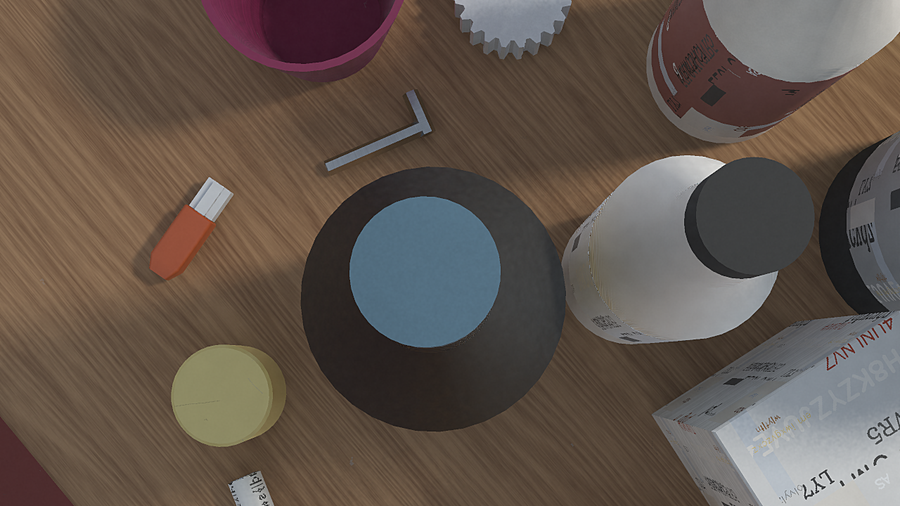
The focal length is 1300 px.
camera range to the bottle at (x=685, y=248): 35 cm
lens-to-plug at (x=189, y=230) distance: 55 cm
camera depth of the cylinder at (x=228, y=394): 51 cm
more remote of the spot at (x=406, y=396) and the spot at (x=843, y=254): The spot at (x=843, y=254)
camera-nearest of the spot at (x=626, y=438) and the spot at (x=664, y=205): The spot at (x=664, y=205)
